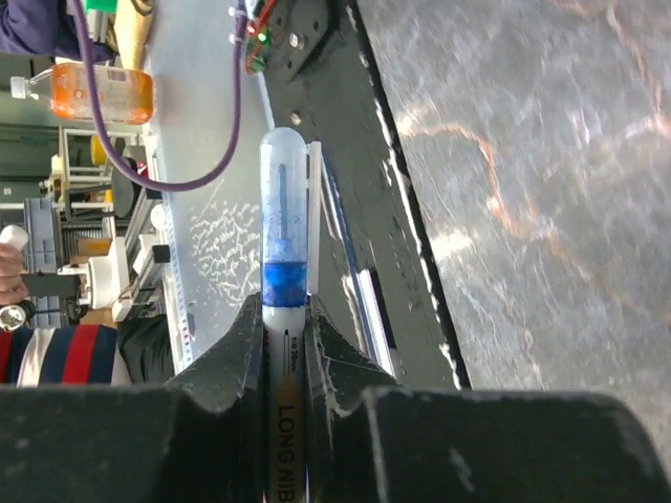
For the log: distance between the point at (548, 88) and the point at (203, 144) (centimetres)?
About 42 cm
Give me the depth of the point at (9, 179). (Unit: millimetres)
About 3650 mm
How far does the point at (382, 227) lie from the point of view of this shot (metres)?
About 0.28 m
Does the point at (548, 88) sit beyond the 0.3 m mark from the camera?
Nope
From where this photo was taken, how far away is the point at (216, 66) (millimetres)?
About 480 mm
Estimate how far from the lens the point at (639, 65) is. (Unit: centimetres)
About 16 cm
